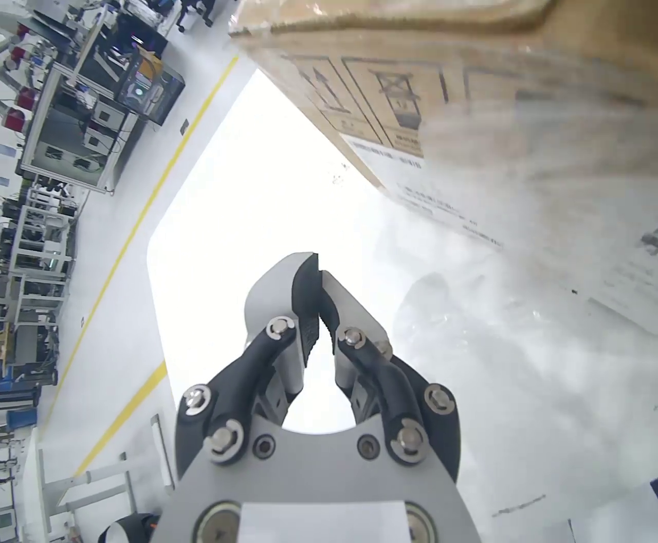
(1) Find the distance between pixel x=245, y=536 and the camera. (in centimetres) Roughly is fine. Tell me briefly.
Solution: Approximately 5 cm.
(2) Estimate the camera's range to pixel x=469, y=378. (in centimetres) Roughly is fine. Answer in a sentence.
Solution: I'd estimate 17 cm.
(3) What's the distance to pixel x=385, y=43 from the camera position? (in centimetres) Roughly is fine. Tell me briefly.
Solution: Approximately 6 cm.
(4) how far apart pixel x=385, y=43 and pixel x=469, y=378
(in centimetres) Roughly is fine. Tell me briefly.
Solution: roughly 19 cm
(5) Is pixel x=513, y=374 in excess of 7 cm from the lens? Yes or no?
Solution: yes
